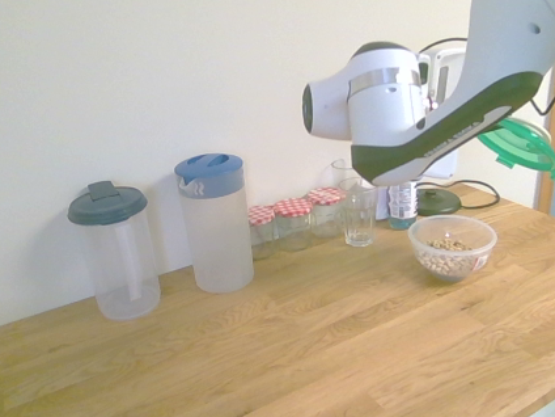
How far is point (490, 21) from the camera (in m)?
0.473
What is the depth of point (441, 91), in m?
0.779
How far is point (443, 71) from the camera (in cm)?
76.9
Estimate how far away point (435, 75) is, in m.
0.755
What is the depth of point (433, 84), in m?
0.756
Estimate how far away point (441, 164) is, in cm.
81.5
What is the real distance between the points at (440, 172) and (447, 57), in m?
0.174
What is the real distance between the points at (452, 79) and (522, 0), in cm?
33.6
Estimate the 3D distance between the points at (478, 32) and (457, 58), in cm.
29.4
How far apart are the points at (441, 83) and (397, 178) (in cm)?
22.3
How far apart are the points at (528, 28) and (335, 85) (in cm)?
27.3
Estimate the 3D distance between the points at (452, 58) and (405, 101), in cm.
19.1
